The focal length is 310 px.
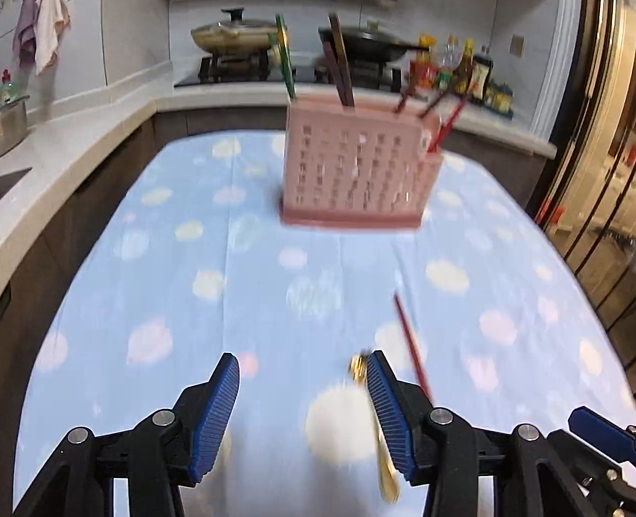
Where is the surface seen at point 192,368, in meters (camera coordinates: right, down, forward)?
(-0.097, 0.085, 0.213)

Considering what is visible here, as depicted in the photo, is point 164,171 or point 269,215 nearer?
point 269,215

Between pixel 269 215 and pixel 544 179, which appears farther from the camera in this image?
pixel 544 179

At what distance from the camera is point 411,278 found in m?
0.318

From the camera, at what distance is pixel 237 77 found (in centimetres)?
77.8

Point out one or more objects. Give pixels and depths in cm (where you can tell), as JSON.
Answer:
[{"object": "gold spoon", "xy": [381, 433]}, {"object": "counter", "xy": [66, 153], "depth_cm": 36.9}]

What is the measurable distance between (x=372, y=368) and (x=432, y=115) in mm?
331

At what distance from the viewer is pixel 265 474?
0.534 ft

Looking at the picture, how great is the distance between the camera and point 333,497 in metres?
0.156

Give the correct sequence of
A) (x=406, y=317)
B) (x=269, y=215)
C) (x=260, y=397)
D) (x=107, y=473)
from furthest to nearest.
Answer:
(x=269, y=215)
(x=406, y=317)
(x=260, y=397)
(x=107, y=473)

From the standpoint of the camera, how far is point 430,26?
3.347 feet

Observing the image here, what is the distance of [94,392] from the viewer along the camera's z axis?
0.586 ft

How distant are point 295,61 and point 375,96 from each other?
0.561 metres

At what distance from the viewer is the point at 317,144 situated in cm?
29.6

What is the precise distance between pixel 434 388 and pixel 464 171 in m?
0.485

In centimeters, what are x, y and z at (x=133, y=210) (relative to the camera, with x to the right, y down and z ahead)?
(-24.2, -6.7, 35.1)

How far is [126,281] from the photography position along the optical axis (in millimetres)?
265
